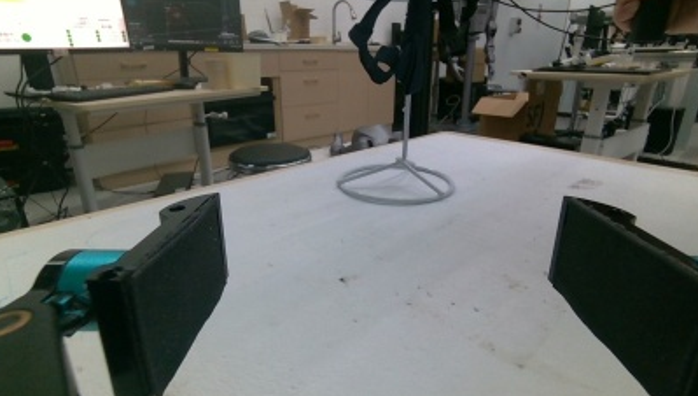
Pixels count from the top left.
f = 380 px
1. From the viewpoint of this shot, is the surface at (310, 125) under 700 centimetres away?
Yes.
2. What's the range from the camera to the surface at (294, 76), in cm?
296 centimetres.
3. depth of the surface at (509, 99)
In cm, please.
225 centimetres.
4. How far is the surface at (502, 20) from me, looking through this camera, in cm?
391 centimetres.
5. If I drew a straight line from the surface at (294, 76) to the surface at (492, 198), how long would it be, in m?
2.78 metres.
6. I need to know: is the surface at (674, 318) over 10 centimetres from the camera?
No.
